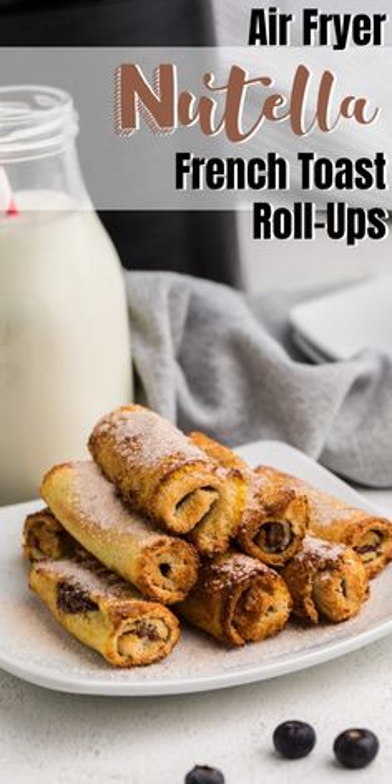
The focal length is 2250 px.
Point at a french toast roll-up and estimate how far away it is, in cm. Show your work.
Position in the image: (170, 477)
Endpoints: (100, 421), (235, 532)
Size in pixels = sqrt((235 - 100)^2 + (532 - 421)^2) = 175 px
True size: about 8.0 cm
Distance from the camera = focal length * true size / size in pixels = 2250 * 8.0 / 175 = 102.9 cm
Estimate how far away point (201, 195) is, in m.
1.368
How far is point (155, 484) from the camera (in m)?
1.028
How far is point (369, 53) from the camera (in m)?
1.231
